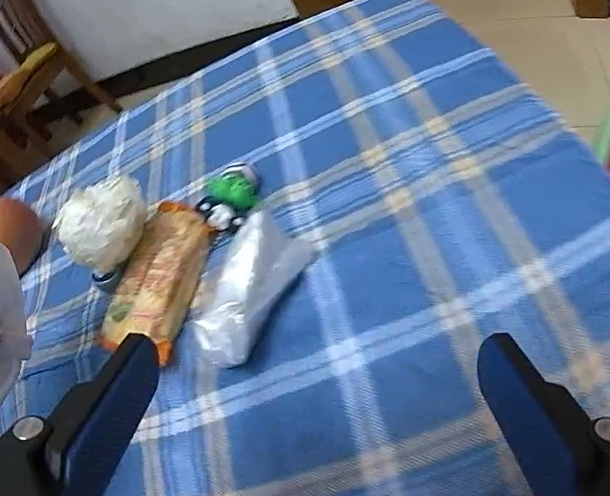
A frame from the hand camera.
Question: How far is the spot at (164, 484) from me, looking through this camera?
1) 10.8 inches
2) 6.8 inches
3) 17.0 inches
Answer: 2)

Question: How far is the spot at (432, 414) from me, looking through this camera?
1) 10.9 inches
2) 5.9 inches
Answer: 2)

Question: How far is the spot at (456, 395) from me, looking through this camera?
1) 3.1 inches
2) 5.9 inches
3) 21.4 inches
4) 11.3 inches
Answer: 2)

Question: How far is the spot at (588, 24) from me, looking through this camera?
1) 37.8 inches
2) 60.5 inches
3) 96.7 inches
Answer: 1)

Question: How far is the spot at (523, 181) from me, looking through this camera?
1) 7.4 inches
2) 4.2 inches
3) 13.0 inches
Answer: 1)

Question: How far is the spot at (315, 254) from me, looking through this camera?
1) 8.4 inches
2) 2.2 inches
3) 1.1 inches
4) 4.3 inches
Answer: 1)

